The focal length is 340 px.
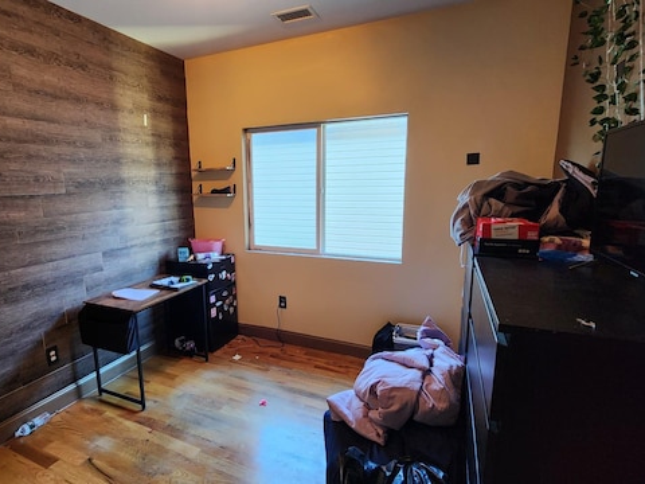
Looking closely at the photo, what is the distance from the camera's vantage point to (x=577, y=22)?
2.21 m

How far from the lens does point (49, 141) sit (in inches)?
78.1

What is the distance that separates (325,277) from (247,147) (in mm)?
1383

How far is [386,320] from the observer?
2853mm

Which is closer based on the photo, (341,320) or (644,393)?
(644,393)

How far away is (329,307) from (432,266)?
0.90 metres

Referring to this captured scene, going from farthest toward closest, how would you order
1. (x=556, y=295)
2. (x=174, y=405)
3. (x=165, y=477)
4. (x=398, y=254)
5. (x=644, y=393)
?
(x=398, y=254) > (x=174, y=405) > (x=165, y=477) > (x=556, y=295) > (x=644, y=393)

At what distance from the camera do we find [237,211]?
3.16 meters

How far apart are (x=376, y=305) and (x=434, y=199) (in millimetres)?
941

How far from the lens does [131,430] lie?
6.46ft

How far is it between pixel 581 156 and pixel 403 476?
6.18 ft

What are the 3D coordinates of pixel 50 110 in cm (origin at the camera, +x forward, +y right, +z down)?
(199, -174, -84)

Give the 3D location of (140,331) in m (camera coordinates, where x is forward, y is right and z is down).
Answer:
(2.70, -1.53, 0.75)

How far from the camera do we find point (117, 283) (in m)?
2.51

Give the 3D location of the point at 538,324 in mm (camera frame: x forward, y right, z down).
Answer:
(777, 442, 173)

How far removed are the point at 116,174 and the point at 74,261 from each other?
0.73m

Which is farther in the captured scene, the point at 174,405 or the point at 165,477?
the point at 174,405

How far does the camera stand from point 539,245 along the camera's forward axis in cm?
144

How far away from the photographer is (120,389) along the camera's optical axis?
2384 millimetres

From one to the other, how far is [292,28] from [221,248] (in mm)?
1940

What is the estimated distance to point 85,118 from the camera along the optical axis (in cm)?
221

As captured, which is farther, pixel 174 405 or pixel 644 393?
pixel 174 405

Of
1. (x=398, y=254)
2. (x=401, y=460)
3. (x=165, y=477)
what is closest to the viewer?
(x=401, y=460)
